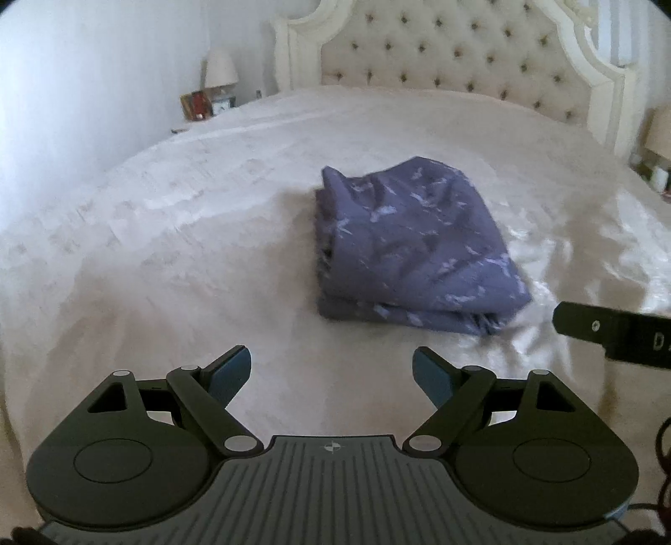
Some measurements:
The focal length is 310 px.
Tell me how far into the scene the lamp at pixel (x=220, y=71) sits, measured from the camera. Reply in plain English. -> The image puts the lamp at pixel (x=220, y=71) at a depth of 131.4 centimeters.
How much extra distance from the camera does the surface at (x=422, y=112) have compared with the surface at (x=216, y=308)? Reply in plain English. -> Measured from the camera, the surface at (x=422, y=112) sits behind the surface at (x=216, y=308) by 43.5 centimeters.
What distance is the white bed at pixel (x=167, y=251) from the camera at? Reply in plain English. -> The depth of the white bed at pixel (x=167, y=251) is 37.7 centimeters.
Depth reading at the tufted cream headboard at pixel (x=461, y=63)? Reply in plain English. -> Looking through the camera, the tufted cream headboard at pixel (x=461, y=63) is about 92.5 centimeters away.
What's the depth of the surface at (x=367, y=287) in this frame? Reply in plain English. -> The camera sees the surface at (x=367, y=287) at a depth of 25.4 centimeters.
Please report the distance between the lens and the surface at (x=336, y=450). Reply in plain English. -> The distance between the lens and the surface at (x=336, y=450) is 6.0 centimeters.
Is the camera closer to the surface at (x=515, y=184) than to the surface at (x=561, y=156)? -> Yes.
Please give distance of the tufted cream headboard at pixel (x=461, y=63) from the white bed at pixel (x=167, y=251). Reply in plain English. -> Measured in 3D, the distance from the tufted cream headboard at pixel (x=461, y=63) to the white bed at pixel (x=167, y=251) is 126.9 centimeters.
